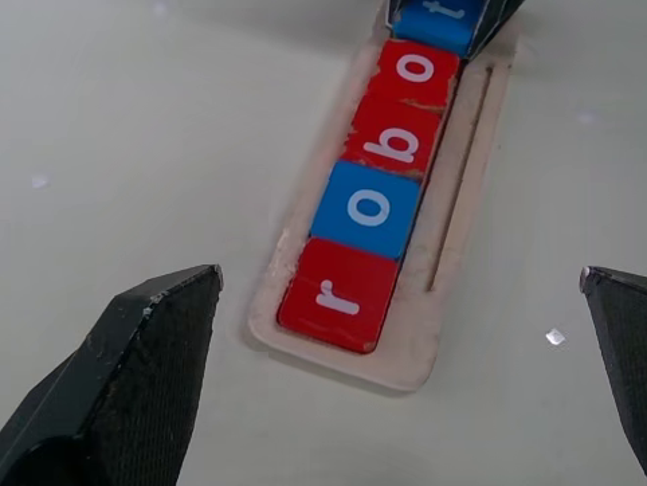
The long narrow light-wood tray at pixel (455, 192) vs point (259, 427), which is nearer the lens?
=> Point (259, 427).
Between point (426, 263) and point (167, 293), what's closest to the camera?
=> Point (167, 293).
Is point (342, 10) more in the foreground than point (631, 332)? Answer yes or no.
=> No.
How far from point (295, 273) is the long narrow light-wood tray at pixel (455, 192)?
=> About 6.4 cm.
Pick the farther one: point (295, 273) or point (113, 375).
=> Point (295, 273).
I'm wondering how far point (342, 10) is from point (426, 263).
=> About 12.2 cm.
